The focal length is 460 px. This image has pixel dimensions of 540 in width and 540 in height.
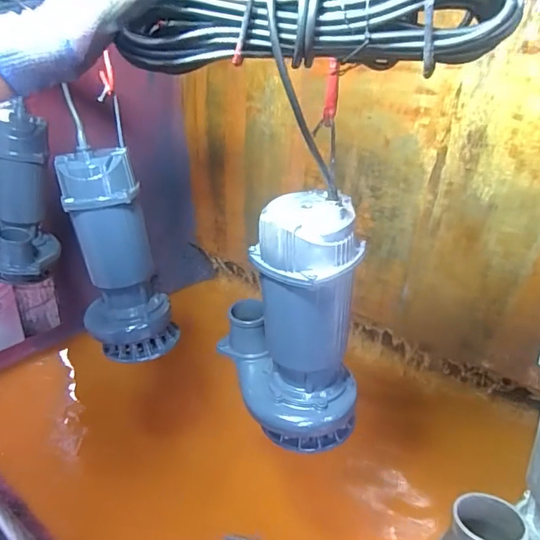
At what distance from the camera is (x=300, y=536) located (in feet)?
3.528

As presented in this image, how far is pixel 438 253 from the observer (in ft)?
4.313

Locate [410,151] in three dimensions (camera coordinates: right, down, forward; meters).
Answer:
(0.365, -0.303, 1.279)

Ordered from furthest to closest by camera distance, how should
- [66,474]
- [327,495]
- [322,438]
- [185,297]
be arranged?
[185,297]
[66,474]
[327,495]
[322,438]

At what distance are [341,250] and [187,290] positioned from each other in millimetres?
1499

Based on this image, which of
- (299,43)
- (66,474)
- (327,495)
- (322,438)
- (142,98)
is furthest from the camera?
(142,98)

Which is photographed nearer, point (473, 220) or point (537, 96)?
point (537, 96)

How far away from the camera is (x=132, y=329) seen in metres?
0.847

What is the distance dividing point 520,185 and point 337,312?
77.5 centimetres

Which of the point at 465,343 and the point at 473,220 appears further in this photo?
the point at 465,343

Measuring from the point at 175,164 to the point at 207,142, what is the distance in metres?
0.196

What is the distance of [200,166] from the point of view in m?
1.761

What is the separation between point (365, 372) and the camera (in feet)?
5.454

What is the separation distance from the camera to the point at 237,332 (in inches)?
30.51

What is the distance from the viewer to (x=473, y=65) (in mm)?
1122

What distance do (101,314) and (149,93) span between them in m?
1.049

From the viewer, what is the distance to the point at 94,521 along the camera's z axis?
3.852 feet

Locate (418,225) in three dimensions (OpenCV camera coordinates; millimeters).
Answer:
(404, -113, 1320)

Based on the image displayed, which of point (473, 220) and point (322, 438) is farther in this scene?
point (473, 220)

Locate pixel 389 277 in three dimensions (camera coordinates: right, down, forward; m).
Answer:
(0.364, 0.031, 1.463)

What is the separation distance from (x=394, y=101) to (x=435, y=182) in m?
0.230

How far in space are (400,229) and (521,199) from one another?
1.001ft

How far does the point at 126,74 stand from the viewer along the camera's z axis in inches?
63.99
